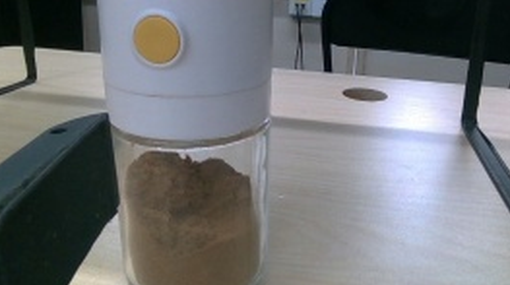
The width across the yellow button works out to 1.4 cm.
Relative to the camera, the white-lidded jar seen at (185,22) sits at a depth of 12.2 cm.
